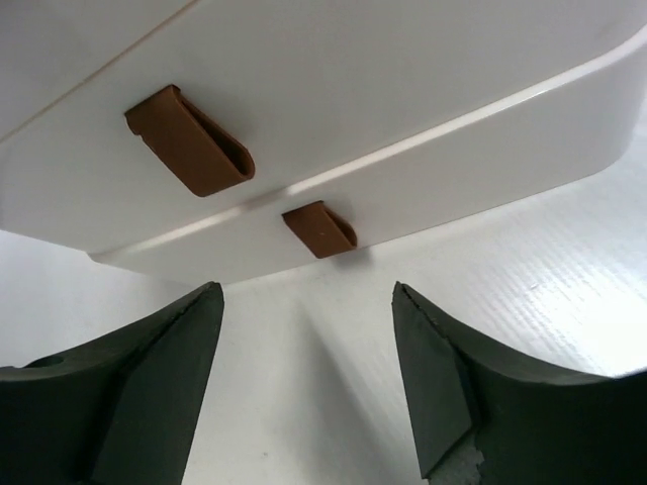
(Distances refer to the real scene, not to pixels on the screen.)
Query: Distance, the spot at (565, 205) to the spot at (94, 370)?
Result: Measured in 3D, the distance from the spot at (565, 205) to the spot at (94, 370) is 7.2 in.
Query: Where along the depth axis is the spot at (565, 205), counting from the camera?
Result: Measured from the camera, the spot at (565, 205) is 6.8 in away.
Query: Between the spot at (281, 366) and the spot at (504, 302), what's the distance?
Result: The spot at (281, 366) and the spot at (504, 302) sit about 4.8 in from each other.
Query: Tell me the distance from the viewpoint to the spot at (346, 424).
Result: The distance between the lens and the spot at (346, 424) is 7.8 in.
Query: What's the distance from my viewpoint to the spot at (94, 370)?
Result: The estimated depth of the spot at (94, 370) from the camera is 2.7 in.
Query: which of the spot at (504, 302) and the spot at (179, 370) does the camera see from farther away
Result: Between the spot at (504, 302) and the spot at (179, 370), the one lying at greater depth is the spot at (504, 302).
